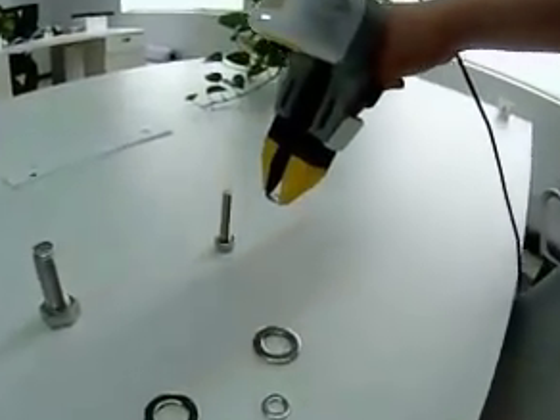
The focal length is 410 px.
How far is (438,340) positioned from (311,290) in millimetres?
120

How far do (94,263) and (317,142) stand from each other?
22.1cm

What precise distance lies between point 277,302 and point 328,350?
6.2 centimetres

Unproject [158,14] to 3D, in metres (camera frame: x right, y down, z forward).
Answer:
(-1.021, -1.857, 3.336)

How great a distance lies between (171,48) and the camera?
11.103 ft

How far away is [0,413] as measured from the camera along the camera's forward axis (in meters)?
0.189

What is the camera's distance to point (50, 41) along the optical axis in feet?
8.284

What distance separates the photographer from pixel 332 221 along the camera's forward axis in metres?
0.462

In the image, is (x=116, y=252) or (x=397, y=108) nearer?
(x=116, y=252)

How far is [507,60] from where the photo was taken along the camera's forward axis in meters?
1.996

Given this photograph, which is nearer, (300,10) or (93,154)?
(300,10)

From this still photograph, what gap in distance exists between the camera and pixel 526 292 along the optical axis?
1.307 ft

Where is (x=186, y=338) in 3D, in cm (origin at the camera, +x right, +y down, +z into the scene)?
(-6.7, 9.3, 27.8)

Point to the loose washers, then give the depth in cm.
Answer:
(173,417), 21.7 cm

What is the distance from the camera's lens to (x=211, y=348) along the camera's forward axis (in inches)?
10.74

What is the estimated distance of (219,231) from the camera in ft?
1.245

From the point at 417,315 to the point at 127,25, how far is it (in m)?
4.090

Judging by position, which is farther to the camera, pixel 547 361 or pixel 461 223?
pixel 461 223
